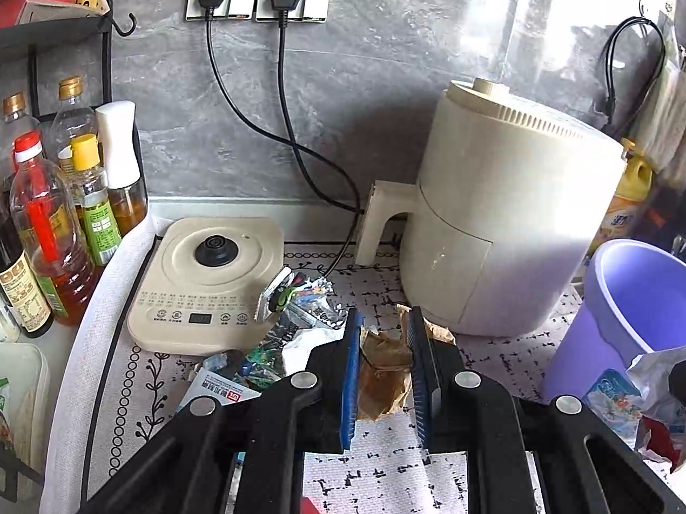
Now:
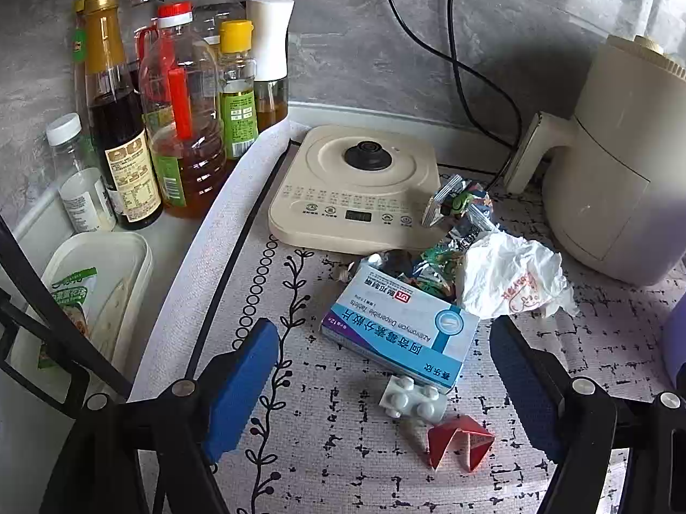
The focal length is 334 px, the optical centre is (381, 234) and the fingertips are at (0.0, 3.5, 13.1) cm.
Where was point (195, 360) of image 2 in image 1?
[87, 462]
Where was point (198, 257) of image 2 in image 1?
[78, 367]
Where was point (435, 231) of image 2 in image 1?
[266, 327]
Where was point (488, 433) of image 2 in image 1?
out of view
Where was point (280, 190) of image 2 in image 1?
[138, 296]
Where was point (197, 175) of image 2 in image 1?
[73, 288]
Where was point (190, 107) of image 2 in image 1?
[52, 232]
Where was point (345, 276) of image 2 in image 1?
[191, 377]
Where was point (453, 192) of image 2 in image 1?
[281, 286]
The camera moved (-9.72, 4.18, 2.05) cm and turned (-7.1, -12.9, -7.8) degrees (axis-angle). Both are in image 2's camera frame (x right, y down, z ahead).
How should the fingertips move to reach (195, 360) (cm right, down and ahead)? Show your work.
In image 1: (87, 462)
Lens distortion: too large to triangulate
Depth ≈ 20.6 cm
Right of the camera ≈ -13.8 cm
Down from the camera ≈ 9.4 cm
From the fingertips = (right, down, depth) - fingertips = (-13.8, 9.4, 20.6) - (0.0, 3.5, 13.1) = (-13.8, 5.9, 7.5) cm
Would closing now pinch that exact spot? no
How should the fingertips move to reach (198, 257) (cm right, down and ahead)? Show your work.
In image 1: (78, 367)
Lens distortion: too large to triangulate
Depth ≈ 24.8 cm
Right of the camera ≈ -15.3 cm
Down from the camera ≈ 1.9 cm
From the fingertips = (right, down, depth) - fingertips = (-15.3, 1.9, 24.8) - (0.0, 3.5, 13.1) = (-15.3, -1.6, 11.7) cm
Would closing now pinch that exact spot? no
